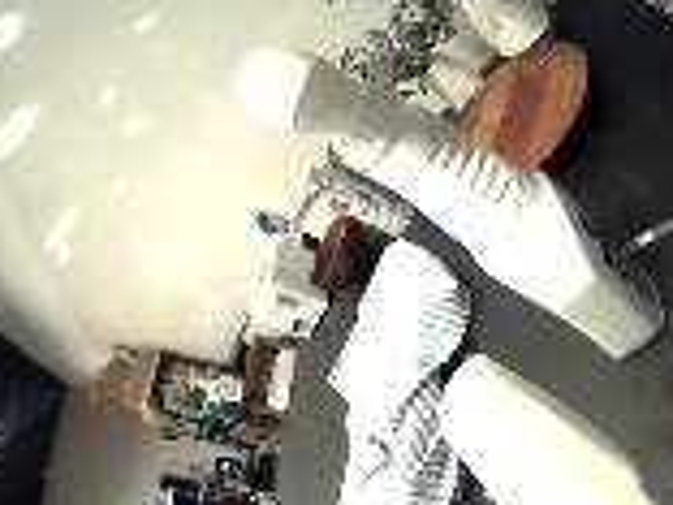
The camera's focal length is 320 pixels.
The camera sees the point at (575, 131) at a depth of 30.6 cm.
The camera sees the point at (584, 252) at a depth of 11.9 cm.
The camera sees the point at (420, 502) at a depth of 23.9 cm.
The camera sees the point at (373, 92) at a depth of 12.2 cm.
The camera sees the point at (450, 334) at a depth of 33.7 cm.
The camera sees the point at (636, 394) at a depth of 14.9 cm.
